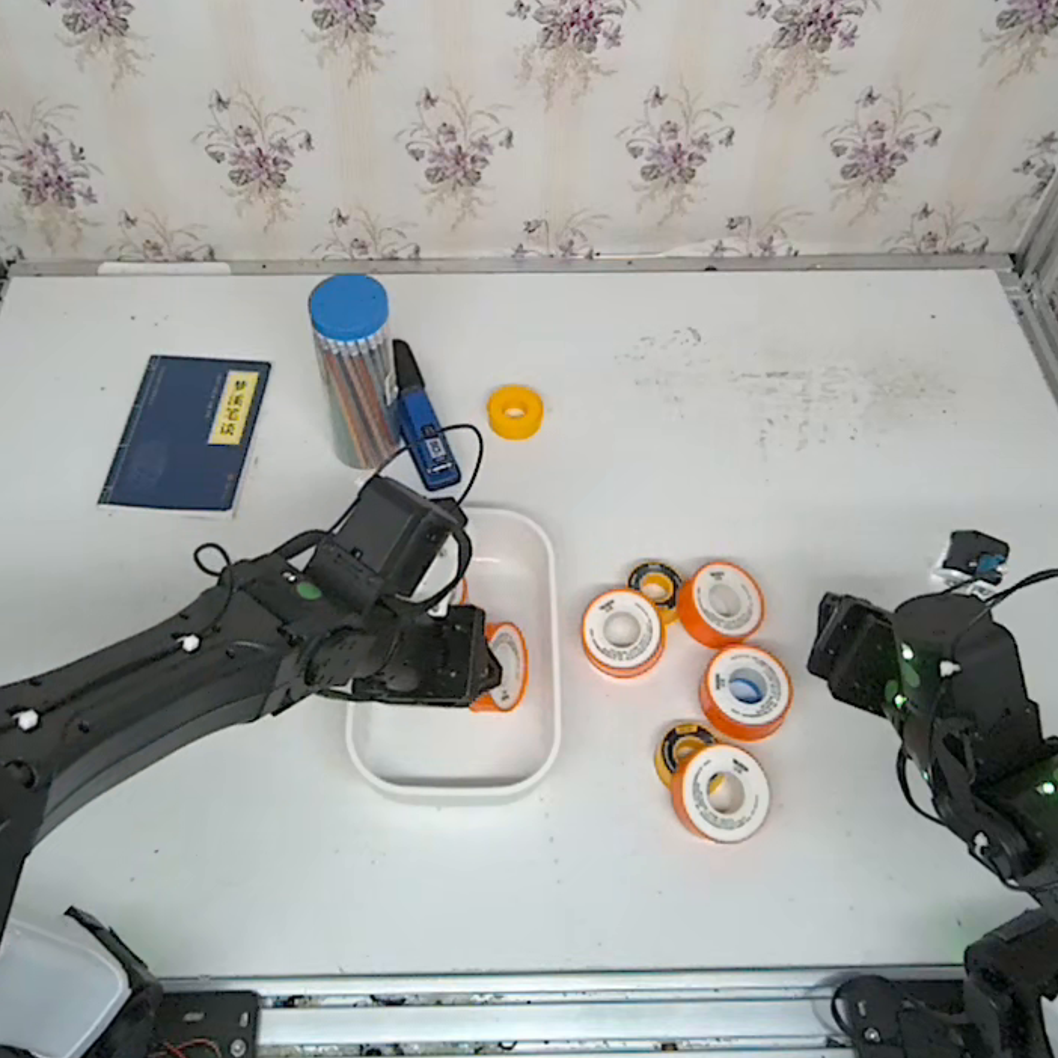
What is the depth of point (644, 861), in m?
0.844
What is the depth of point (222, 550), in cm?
61.2
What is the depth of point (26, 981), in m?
0.552
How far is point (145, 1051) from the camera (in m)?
0.681
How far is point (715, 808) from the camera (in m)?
0.832
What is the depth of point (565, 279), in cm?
125.6
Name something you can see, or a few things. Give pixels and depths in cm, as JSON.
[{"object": "aluminium front rail", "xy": [636, 1055], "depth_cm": 76.0}, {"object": "dark blue book", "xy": [193, 421], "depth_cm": 108.7}, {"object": "blue-lidded pencil tube", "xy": [351, 314], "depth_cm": 93.5}, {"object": "small yellow-black tape roll", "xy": [677, 745], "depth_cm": 87.4}, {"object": "yellow tape roll", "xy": [516, 413], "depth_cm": 110.3}]
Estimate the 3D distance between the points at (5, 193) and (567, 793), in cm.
85.0
